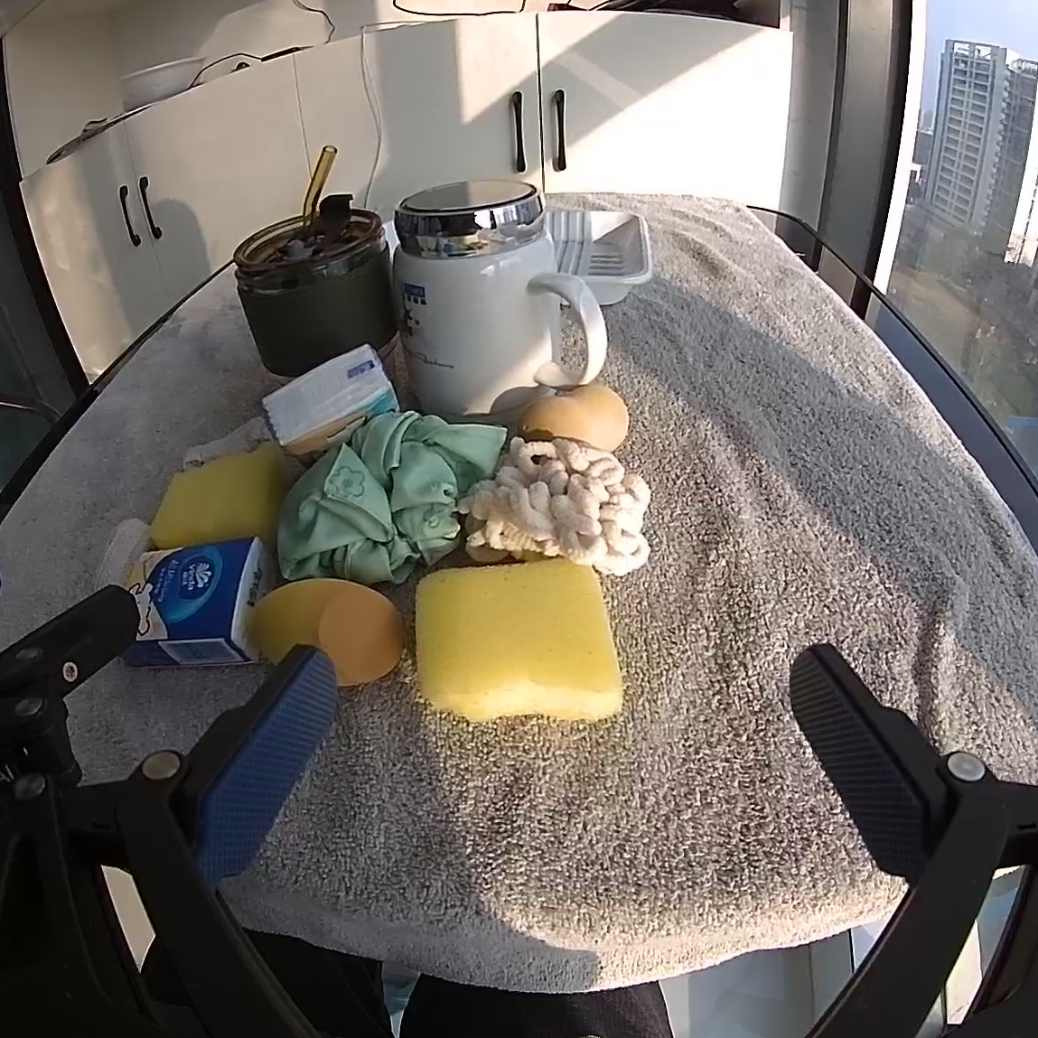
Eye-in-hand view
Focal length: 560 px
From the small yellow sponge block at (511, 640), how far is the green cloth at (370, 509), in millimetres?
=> ~74 mm
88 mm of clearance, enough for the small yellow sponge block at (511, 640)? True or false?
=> True
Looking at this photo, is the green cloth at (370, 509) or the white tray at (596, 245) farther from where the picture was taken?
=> The white tray
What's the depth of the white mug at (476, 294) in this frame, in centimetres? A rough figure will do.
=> ~25 cm
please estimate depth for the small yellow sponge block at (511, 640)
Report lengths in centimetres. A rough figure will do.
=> ~18 cm
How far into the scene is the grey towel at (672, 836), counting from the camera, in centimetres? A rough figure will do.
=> ~15 cm
